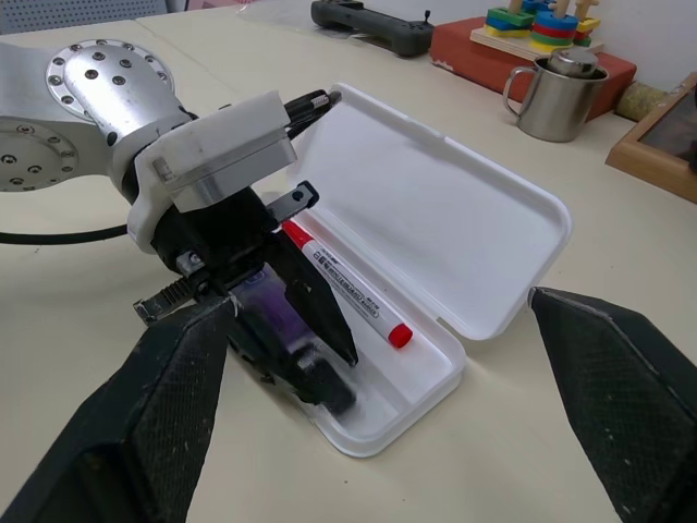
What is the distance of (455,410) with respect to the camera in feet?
0.736

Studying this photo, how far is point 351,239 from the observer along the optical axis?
0.297 m

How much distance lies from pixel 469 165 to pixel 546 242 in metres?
0.060

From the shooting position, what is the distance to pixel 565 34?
1.629ft

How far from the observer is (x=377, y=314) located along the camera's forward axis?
0.833ft

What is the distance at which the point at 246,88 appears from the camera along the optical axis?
0.512 m

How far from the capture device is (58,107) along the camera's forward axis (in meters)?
0.193

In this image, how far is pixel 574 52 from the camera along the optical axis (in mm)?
455

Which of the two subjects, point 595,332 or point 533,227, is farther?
point 533,227

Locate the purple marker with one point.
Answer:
(281, 316)

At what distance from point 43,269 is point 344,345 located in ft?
0.694

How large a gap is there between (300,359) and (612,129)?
504 mm

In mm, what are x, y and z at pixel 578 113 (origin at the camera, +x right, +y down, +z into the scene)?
(255, -160, 458)

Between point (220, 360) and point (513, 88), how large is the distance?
1.856ft

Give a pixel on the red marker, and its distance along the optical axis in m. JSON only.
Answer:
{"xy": [346, 290], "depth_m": 0.270}

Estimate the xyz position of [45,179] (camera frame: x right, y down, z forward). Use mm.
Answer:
(-153, -43, 220)

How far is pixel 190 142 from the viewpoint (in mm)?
144

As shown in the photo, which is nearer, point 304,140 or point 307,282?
point 307,282

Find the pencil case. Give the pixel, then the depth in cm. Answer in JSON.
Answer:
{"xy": [436, 372], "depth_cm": 23.7}
